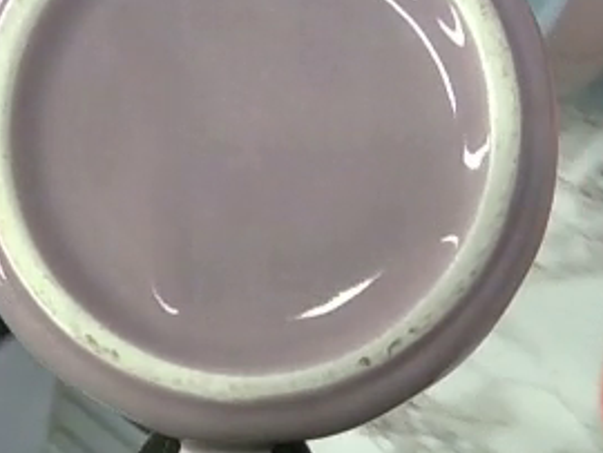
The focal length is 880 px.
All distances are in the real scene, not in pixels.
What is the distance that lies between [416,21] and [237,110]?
0.023m

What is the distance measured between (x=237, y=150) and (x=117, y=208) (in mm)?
16

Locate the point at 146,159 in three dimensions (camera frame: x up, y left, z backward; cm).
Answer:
(0.8, 1.8, -10.5)

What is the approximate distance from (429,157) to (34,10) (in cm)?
4.9

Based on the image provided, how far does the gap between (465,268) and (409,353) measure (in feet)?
0.039

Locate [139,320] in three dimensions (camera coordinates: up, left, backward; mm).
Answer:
(-11, 19, -104)

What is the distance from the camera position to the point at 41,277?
4.00 inches

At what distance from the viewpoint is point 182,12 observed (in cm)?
10.5

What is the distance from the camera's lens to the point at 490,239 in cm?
10.4

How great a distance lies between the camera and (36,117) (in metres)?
0.105

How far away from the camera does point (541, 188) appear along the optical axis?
0.348ft

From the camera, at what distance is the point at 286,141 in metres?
0.105

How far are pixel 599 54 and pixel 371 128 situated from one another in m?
0.265

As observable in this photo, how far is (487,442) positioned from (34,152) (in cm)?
34.4

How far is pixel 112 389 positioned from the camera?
10.3 cm

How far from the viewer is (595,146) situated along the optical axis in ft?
1.278

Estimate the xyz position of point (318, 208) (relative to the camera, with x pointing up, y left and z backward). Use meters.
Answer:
(0.002, -0.002, -0.105)

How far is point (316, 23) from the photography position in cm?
10.5
